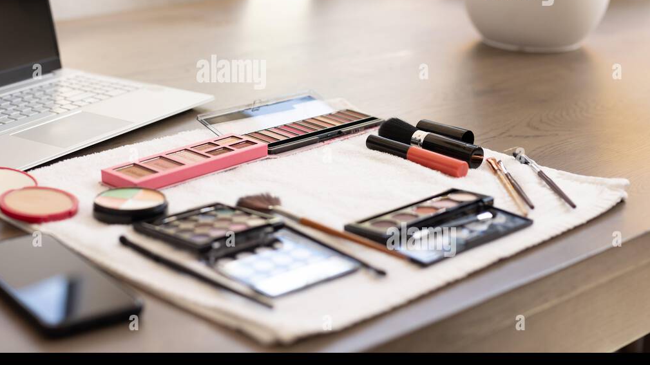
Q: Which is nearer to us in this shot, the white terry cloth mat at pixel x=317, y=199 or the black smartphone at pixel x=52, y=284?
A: The black smartphone
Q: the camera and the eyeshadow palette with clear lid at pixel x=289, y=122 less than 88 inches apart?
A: Yes
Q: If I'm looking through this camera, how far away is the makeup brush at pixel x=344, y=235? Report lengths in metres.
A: 1.063 metres
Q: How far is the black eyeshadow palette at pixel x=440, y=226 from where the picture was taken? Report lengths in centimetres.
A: 108.2 centimetres
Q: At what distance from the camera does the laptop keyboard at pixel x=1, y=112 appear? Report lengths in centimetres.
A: 136.0 centimetres
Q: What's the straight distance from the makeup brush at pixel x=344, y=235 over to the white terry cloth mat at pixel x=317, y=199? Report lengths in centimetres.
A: 8.2 centimetres
